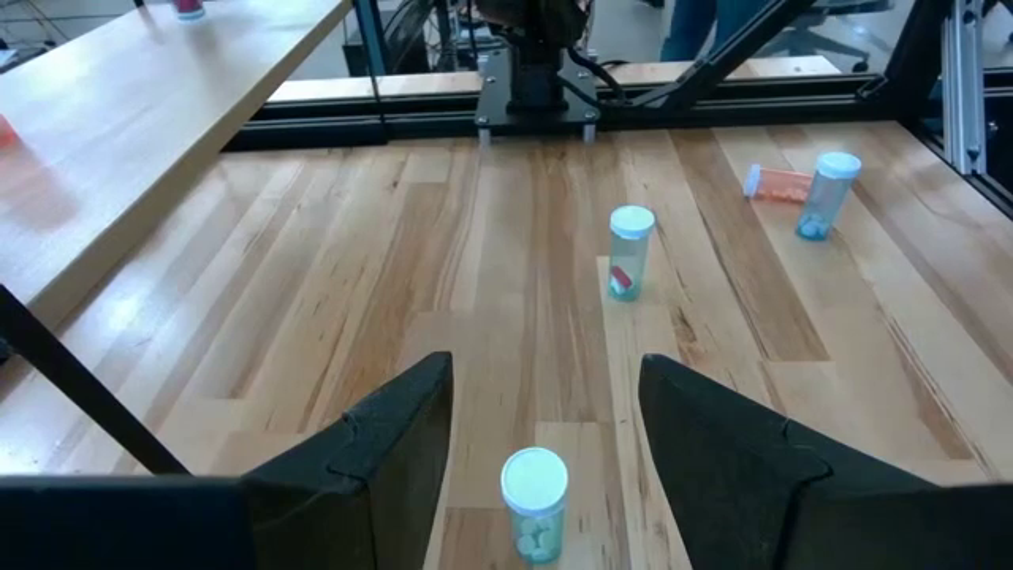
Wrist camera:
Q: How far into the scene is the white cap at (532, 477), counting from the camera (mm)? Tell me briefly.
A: The camera is separated from the white cap at (532, 477) by 198 mm.
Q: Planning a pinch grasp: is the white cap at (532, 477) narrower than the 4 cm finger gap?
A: yes
